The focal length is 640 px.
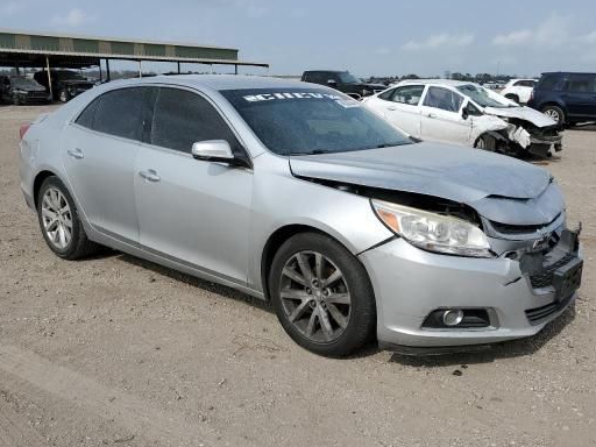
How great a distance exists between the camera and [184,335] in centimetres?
406

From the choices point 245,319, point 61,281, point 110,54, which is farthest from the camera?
point 110,54

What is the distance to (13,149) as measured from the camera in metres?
13.6

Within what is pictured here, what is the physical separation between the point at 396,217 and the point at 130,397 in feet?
5.51

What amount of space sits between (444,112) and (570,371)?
31.4 feet

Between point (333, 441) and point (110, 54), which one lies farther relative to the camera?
point (110, 54)

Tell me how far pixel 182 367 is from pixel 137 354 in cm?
34

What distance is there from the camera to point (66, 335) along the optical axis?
407cm

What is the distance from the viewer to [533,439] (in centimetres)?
291

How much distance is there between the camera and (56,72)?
3555 centimetres

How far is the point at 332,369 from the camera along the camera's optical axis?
359 centimetres

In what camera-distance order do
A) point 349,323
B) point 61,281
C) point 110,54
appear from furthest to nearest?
point 110,54 → point 61,281 → point 349,323

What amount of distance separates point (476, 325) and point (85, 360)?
2.24 metres

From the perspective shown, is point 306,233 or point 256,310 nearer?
point 306,233

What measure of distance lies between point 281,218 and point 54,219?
9.02ft

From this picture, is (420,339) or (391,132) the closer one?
(420,339)

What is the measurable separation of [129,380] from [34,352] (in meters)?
0.74

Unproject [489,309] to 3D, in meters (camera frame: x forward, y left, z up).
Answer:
(3.33, -1.01, -0.45)

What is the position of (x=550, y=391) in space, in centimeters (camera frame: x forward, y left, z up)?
(331, -133, -89)

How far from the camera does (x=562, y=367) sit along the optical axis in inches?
141

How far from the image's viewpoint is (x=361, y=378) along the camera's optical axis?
3485 mm

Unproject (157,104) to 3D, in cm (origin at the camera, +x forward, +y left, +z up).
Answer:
(471, 103, 88)

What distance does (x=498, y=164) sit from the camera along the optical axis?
4.08 meters
